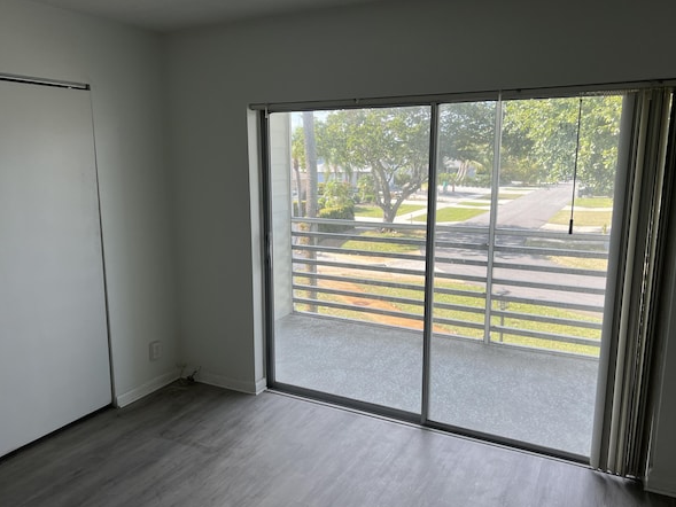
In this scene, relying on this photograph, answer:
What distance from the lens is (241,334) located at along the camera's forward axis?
3.67 m

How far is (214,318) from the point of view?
12.4ft

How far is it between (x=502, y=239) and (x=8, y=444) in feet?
11.0

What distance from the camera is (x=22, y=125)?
2.74m

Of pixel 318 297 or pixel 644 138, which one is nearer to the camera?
pixel 644 138

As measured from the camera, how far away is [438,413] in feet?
10.9

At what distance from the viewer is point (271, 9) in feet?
9.80

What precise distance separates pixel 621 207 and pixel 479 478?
5.13 ft

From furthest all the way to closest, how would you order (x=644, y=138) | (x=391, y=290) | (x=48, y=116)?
(x=391, y=290) → (x=48, y=116) → (x=644, y=138)

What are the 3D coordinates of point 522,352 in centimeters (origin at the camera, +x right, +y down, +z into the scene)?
(134, 72, 374)

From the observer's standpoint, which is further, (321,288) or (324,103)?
(321,288)

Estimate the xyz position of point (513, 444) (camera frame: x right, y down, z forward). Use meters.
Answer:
(1.03, 1.12, 3.01)

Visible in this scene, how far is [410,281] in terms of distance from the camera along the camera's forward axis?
11.4ft

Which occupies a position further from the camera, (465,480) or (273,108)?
(273,108)

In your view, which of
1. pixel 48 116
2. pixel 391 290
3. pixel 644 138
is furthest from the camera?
pixel 391 290

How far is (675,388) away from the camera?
99.0 inches

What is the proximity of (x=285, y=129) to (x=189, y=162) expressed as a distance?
2.41ft

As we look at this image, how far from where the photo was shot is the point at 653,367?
8.51ft

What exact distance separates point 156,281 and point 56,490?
1511 millimetres

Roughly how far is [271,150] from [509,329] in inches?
84.0

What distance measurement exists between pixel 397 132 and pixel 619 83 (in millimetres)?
1211

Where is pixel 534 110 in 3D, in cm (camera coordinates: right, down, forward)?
(117, -85, 307)

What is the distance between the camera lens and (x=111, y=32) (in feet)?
10.5
